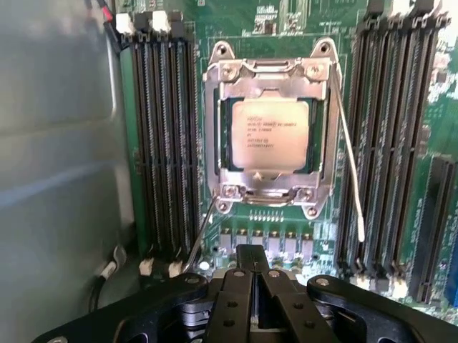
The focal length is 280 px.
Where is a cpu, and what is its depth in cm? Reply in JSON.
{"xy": [268, 133], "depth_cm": 15.9}
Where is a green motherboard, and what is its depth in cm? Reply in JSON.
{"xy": [275, 21], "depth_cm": 15.1}
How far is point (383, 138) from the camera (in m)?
0.153
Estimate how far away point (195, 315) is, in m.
0.095
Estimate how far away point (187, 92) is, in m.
0.166
